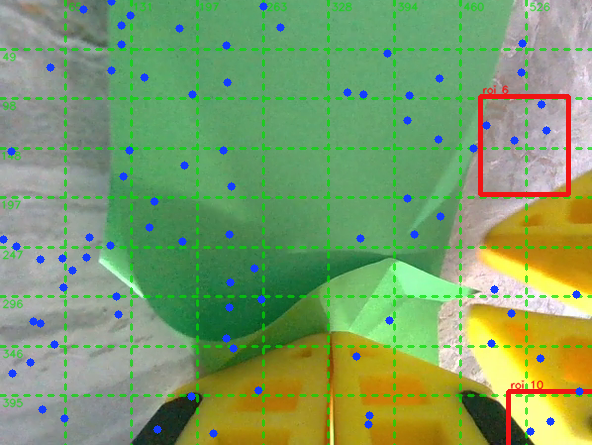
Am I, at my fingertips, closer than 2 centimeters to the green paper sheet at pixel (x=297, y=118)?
no
